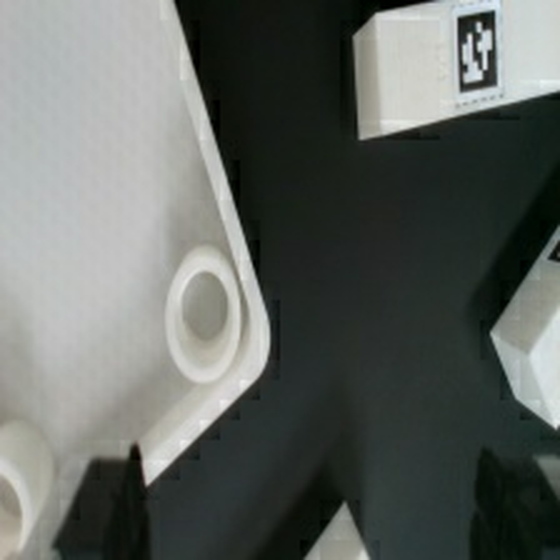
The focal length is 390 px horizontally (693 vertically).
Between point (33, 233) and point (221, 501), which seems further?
point (221, 501)

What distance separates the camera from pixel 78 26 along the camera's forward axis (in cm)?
18.3

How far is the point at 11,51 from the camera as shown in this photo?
17.9cm

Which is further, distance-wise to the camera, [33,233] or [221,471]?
[221,471]

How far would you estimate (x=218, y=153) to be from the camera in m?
0.20

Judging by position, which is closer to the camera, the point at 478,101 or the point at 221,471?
the point at 478,101

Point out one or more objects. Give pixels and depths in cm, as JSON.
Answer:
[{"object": "tagged leg", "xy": [451, 76], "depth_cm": 18.6}]

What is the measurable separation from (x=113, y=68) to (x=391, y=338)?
6.46 inches

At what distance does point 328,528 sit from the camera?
223mm

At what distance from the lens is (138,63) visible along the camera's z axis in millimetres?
188

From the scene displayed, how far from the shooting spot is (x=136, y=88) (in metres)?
0.19

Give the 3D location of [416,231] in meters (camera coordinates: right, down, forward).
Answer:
(0.074, -0.014, 0.222)

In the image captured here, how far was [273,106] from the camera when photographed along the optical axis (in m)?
0.20

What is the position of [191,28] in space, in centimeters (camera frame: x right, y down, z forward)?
(-4.5, -6.8, 19.3)

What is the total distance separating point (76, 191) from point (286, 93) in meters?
0.10

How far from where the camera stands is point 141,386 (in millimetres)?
201

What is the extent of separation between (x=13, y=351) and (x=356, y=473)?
7.09 inches

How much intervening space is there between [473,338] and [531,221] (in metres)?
0.05
